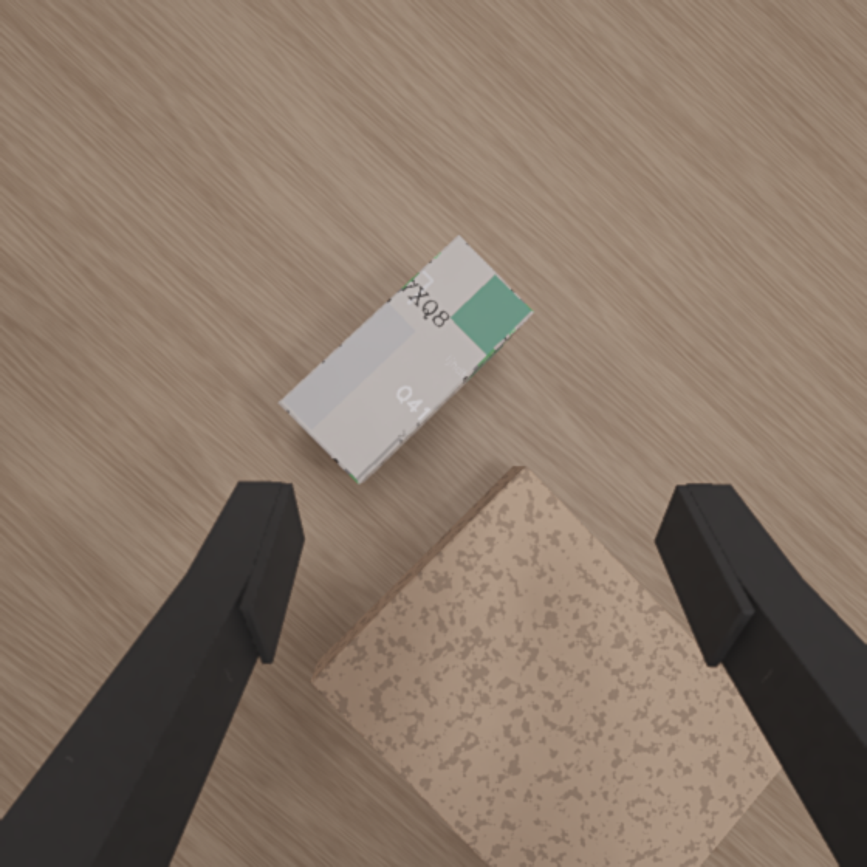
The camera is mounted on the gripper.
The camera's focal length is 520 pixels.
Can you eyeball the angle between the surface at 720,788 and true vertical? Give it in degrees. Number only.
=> 90
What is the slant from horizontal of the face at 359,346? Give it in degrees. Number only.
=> 0
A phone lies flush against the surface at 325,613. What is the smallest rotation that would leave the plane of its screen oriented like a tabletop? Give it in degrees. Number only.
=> 0
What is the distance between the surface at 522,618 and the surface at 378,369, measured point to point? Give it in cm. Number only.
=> 10.9
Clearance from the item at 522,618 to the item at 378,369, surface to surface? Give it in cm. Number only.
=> 3.9
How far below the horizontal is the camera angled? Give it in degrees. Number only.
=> 83
